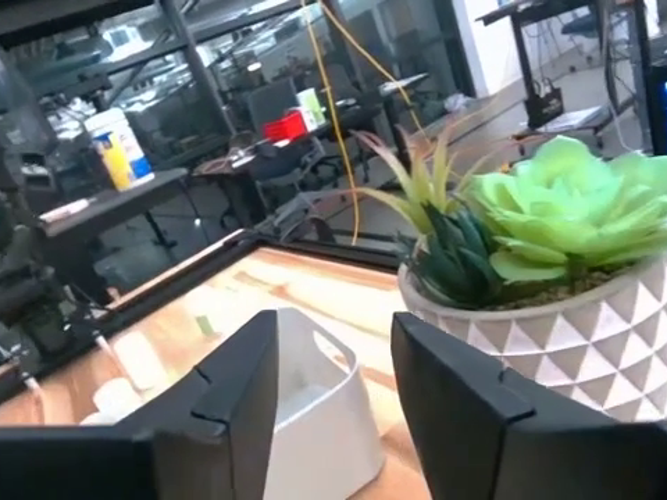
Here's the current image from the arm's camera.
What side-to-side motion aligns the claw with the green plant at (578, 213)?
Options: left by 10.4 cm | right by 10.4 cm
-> right by 10.4 cm
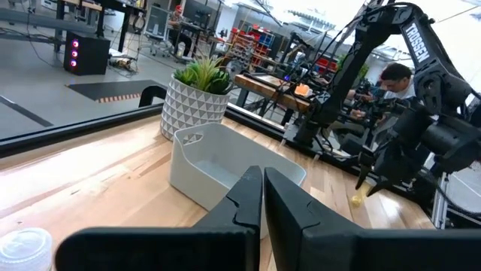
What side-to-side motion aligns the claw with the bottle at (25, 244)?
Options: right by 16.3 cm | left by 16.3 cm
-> left by 16.3 cm
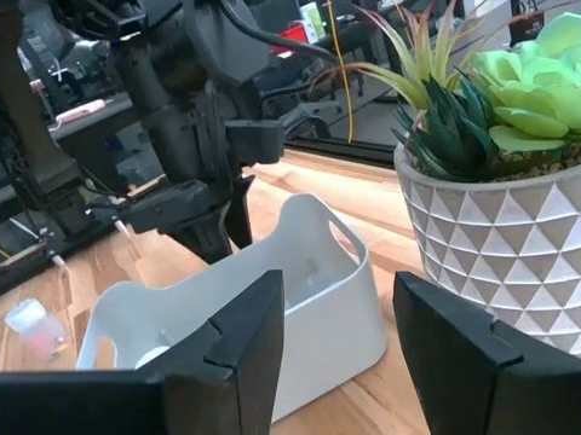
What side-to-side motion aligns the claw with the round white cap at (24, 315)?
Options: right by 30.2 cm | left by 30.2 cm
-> left by 30.2 cm
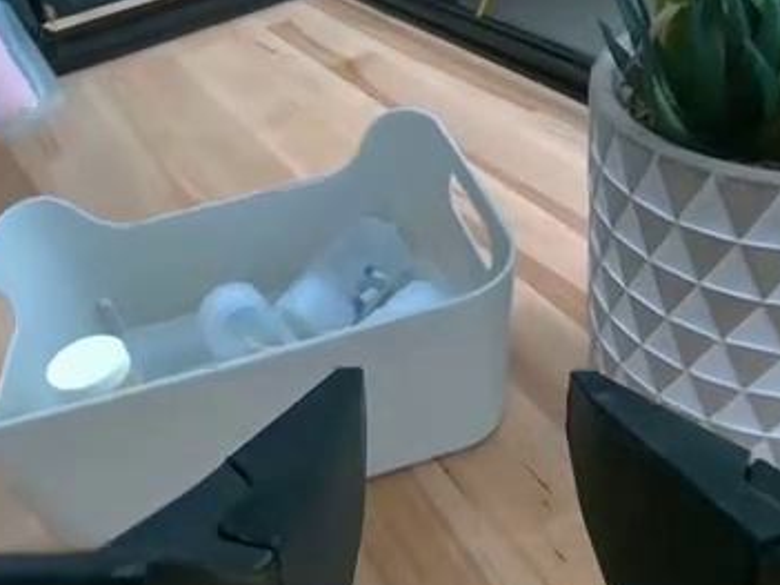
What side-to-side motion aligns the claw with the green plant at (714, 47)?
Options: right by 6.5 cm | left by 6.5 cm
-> right by 6.5 cm
